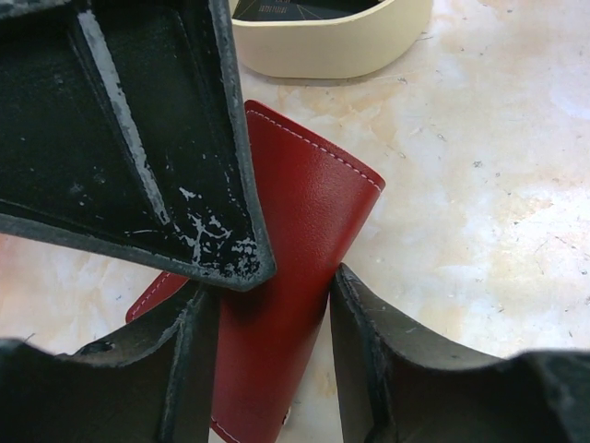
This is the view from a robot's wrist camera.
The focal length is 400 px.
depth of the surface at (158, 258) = 9.0 cm
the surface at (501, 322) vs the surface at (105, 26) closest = the surface at (105, 26)
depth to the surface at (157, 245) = 8.9 cm
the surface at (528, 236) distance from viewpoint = 15.3 cm
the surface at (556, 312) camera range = 14.4 cm
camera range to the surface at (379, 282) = 16.1 cm
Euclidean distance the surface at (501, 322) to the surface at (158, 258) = 12.4 cm
